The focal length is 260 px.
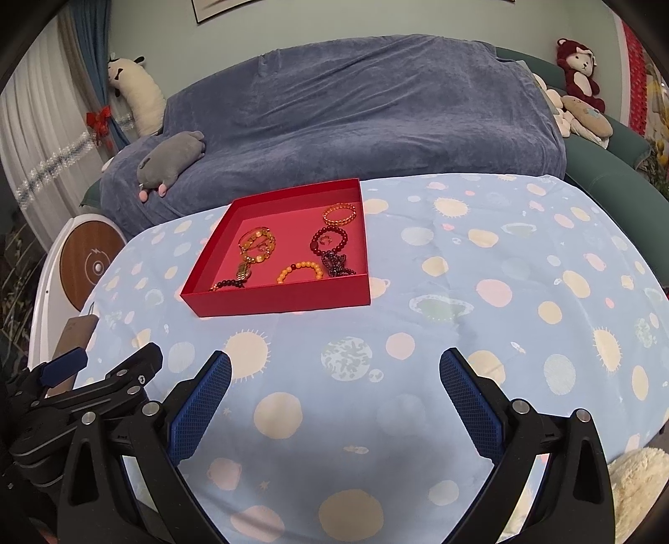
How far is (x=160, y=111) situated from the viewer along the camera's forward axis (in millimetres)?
1182

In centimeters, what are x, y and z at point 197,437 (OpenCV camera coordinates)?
(-5.0, 5.6, 7.1)

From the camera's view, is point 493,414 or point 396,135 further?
point 396,135

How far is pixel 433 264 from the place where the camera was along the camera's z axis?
1.063ft

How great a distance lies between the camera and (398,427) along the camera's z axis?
0.648 feet

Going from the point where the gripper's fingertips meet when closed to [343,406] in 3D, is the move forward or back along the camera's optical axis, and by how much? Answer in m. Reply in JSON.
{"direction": "forward", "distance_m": 0.092}

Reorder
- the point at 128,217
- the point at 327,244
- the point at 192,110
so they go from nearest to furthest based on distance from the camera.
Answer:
1. the point at 327,244
2. the point at 128,217
3. the point at 192,110

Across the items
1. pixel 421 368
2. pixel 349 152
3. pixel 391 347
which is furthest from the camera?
pixel 349 152

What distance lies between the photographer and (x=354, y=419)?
211 mm

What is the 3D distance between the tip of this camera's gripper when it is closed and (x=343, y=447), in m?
0.13

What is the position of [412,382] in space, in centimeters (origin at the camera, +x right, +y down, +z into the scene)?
(7.3, 9.5, 22.5)

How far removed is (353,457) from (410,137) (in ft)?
3.27

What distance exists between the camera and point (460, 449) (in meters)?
0.17

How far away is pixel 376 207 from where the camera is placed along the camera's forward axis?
0.44 meters

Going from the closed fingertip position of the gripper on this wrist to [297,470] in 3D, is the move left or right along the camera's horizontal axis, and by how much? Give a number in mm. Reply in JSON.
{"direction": "left", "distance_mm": 35}

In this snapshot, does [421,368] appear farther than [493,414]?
Yes

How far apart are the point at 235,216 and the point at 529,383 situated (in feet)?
1.71

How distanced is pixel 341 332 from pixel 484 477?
21.1cm

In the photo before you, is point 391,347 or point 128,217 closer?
point 391,347

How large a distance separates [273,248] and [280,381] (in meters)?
0.22

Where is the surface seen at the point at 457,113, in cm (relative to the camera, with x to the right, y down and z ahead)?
(57.4, -79.4, 93.4)

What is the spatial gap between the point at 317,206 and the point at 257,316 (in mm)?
247

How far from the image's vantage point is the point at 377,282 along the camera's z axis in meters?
0.32

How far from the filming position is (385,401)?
218 millimetres

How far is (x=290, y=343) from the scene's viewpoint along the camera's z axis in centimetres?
28.0

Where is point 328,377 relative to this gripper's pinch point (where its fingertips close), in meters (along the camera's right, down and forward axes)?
(-0.008, 0.058, 0.116)

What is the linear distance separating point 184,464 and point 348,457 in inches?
6.94
